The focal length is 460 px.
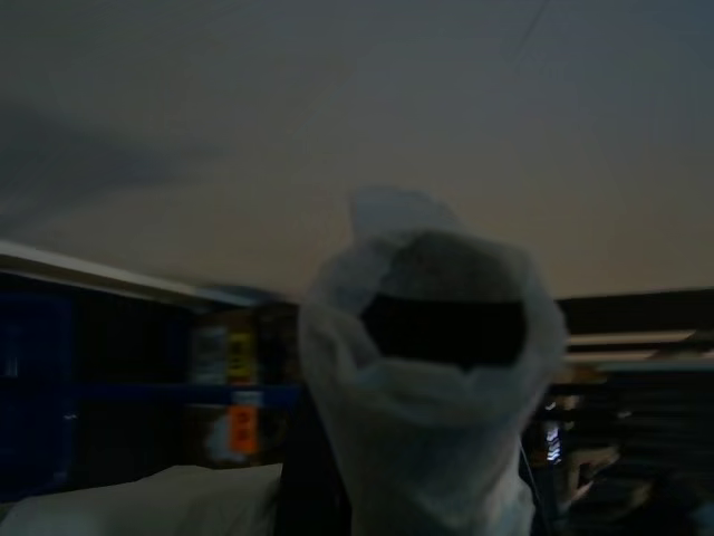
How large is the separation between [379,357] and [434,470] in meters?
0.019

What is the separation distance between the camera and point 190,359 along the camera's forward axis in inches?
33.49

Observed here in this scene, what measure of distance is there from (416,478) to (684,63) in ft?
0.923

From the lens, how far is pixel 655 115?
11.63 inches

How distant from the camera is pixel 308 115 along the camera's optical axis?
29.9 cm

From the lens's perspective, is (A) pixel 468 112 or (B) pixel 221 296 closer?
(A) pixel 468 112

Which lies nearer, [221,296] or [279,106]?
[279,106]

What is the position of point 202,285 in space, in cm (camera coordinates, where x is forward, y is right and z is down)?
(81.0, -27.9, 3.4)

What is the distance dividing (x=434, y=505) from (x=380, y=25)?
218 millimetres

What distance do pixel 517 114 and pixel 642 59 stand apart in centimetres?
7.3

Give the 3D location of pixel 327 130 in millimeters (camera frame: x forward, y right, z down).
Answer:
(316, -22, -94)

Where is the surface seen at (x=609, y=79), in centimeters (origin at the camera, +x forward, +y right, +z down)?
(26.2, 14.4, -10.7)

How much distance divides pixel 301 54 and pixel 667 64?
199mm

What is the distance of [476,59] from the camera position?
9.71 inches

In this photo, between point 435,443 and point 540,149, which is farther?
point 540,149

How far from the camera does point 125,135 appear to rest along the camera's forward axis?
0.320m

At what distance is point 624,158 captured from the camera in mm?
353

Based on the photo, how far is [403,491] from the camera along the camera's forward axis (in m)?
0.072

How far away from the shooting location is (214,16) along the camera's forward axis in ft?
0.714

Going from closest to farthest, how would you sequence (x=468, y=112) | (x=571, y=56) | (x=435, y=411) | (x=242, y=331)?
(x=435, y=411), (x=571, y=56), (x=468, y=112), (x=242, y=331)

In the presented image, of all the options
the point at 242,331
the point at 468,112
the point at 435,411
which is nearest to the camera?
the point at 435,411

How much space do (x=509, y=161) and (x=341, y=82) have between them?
0.531 ft

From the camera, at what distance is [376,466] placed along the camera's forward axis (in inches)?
2.85
